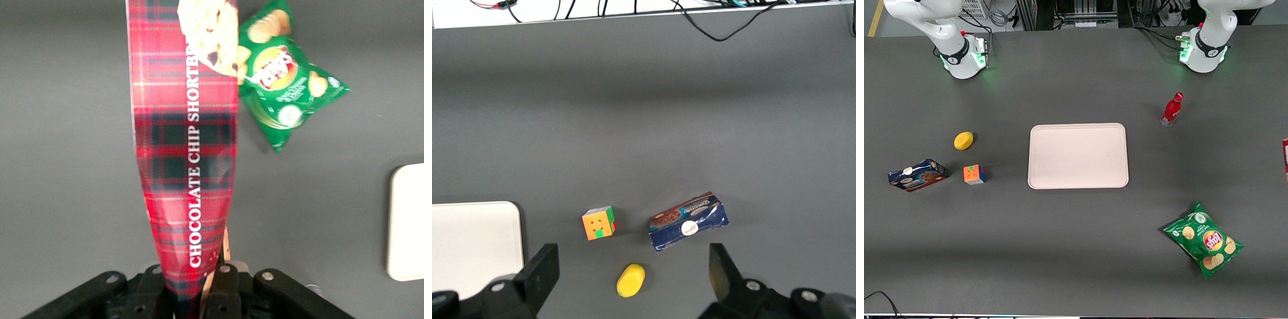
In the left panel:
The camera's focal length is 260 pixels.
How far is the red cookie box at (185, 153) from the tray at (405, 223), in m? 0.642 meters
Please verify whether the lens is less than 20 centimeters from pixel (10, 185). No
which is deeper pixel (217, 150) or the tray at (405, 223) The tray at (405, 223)
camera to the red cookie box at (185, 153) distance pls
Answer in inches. 3.1 inches
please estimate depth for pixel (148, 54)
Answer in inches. 3.0 inches
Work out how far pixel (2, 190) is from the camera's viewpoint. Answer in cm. 47.7 centimeters
